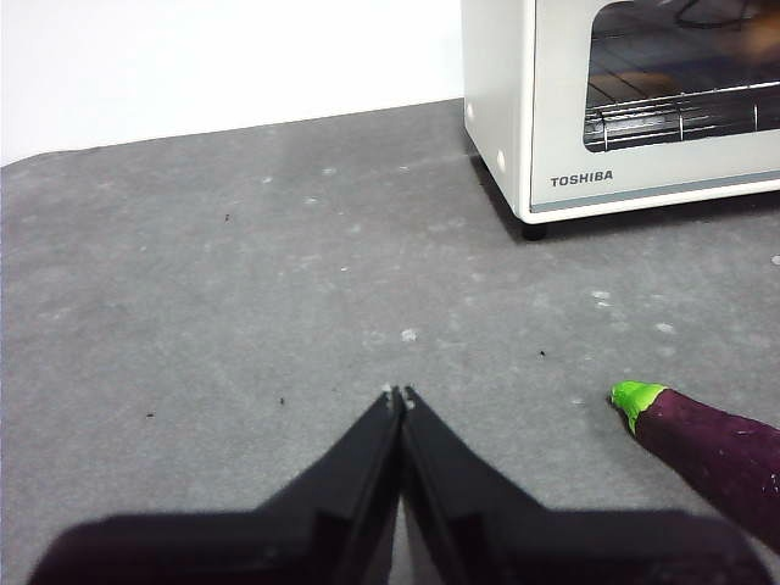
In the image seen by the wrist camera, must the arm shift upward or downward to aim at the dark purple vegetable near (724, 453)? down
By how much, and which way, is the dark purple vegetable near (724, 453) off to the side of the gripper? right by 4.9 in
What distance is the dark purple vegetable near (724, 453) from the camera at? 8.5 in
